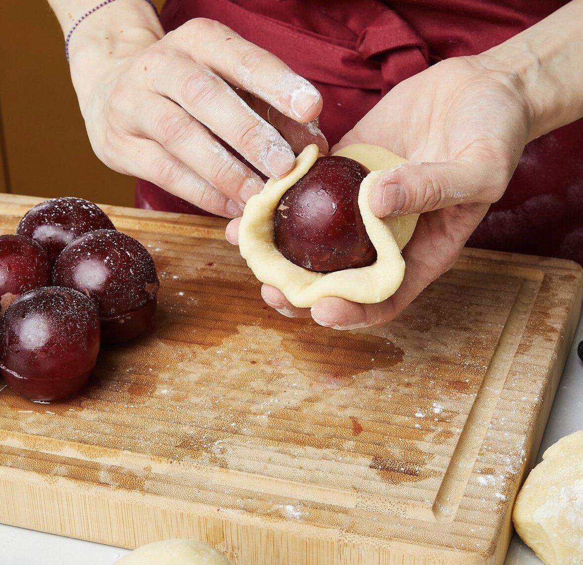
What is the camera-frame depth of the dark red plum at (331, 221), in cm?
114.9
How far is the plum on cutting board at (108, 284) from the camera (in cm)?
118.0
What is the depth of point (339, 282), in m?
1.159
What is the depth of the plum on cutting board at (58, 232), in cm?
121.8
